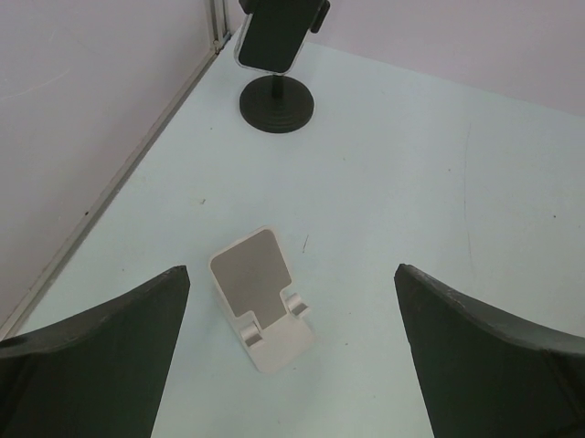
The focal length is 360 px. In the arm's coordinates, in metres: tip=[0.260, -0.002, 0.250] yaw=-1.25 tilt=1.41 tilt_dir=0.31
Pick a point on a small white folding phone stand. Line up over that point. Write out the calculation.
Small white folding phone stand: at (250, 271)
Where the gripper would land: (277, 361)
Gap right in the picture ≈ -0.026 m
Gap up in the picture ≈ 0.057 m
Picture right, in the arm's axes = (cos(yaw), sin(yaw)) = (cos(-1.25), sin(-1.25)) = (0.315, -0.949)
Picture up, in the arm's axes = (-sin(yaw), cos(yaw)) = (0.949, 0.315)
Move = gap right × picture right + gap up × picture up = -0.026 × (0.315, -0.949) + 0.057 × (0.949, 0.315) = (0.046, 0.043) m
New position = tip + move = (0.260, -0.002) + (0.046, 0.043) = (0.306, 0.041) m
Distance to move = √(0.046² + 0.043²) = 0.063 m
Lined up before the move (within 0.02 m)? 0.063 ≥ 0.02, so no
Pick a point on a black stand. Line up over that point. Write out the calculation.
Black stand: at (277, 104)
Where the gripper would land: (277, 361)
Gap right in the picture ≈ -0.007 m
Gap up in the picture ≈ 0.357 m
Picture right, in the arm's axes = (cos(yaw), sin(yaw)) = (cos(-1.25), sin(-1.25)) = (0.315, -0.949)
Picture up, in the arm's axes = (-sin(yaw), cos(yaw)) = (0.949, 0.315)
Move = gap right × picture right + gap up × picture up = -0.007 × (0.315, -0.949) + 0.357 × (0.949, 0.315) = (0.337, 0.119) m
New position = tip + move = (0.260, -0.002) + (0.337, 0.119) = (0.597, 0.117) m
Distance to move = √(0.337² + 0.119²) = 0.357 m
Lined up before the move (within 0.02 m)? 0.357 ≥ 0.02, so no
